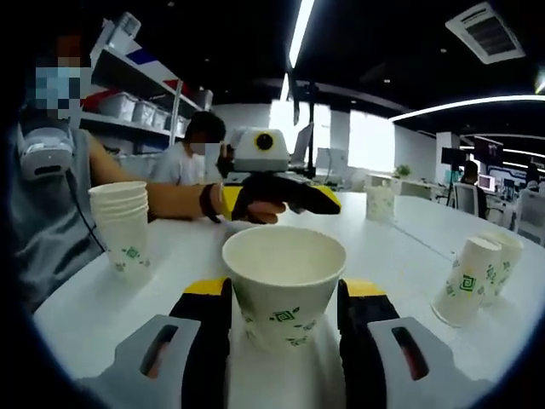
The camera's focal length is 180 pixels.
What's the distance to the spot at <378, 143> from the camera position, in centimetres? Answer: 467.0 centimetres
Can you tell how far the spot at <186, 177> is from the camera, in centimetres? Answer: 98.6 centimetres
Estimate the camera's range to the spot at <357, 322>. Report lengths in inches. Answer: 2.4 inches
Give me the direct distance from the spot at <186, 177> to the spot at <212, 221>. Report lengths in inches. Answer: 30.2 inches
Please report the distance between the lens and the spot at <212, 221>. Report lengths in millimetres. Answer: 371 millimetres
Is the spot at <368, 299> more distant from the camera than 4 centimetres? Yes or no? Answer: yes
